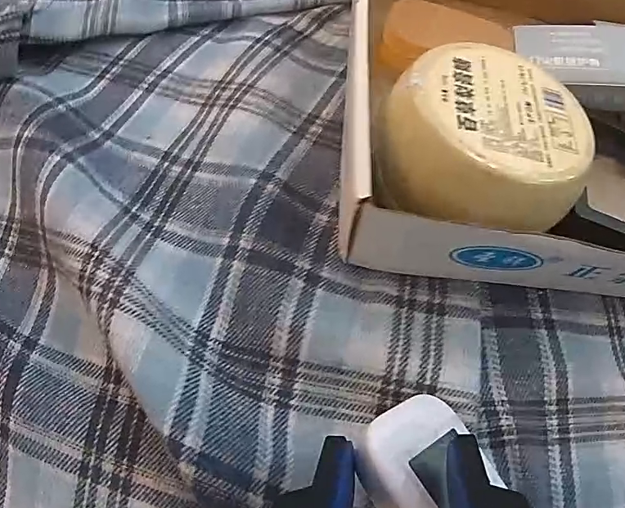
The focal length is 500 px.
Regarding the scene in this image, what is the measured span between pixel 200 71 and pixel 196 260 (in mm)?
97

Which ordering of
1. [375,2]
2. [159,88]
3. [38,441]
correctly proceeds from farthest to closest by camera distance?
1. [375,2]
2. [159,88]
3. [38,441]

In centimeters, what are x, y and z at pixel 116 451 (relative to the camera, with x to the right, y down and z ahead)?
(-6.1, 5.6, 13.4)

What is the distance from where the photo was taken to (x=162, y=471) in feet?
0.436

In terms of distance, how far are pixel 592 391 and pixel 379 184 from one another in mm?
105

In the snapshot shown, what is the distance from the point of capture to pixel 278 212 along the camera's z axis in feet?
0.581

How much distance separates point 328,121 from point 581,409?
0.488 ft

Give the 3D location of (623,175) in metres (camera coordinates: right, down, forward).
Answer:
(0.141, -0.041, 0.198)

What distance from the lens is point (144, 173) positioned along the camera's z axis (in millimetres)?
185

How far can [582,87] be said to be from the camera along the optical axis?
194 mm

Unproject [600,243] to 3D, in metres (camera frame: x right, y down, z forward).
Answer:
(0.111, -0.007, 0.173)

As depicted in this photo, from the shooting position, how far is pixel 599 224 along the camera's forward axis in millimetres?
166

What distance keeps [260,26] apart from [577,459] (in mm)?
233

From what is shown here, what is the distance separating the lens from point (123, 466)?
0.133m

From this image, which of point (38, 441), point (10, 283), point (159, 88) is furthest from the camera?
point (159, 88)

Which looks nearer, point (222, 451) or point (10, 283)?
point (222, 451)

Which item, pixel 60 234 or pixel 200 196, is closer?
pixel 60 234

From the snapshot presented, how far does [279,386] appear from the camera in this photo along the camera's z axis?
14.9 cm

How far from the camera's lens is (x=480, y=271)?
0.527 feet

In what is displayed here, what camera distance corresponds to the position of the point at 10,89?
0.611ft

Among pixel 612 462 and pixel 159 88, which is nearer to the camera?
pixel 612 462

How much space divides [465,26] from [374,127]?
0.314 ft

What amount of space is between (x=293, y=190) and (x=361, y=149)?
0.046 m
